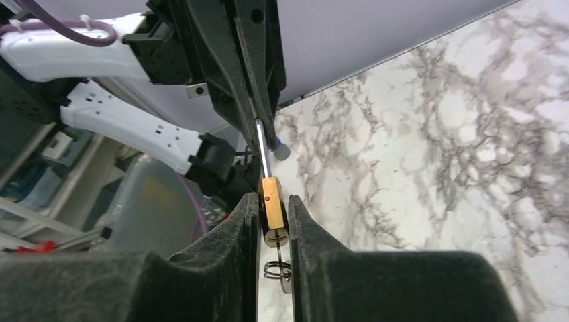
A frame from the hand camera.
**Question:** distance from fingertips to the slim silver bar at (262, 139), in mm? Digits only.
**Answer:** 37

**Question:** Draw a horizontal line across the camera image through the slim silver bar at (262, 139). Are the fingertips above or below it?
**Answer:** below

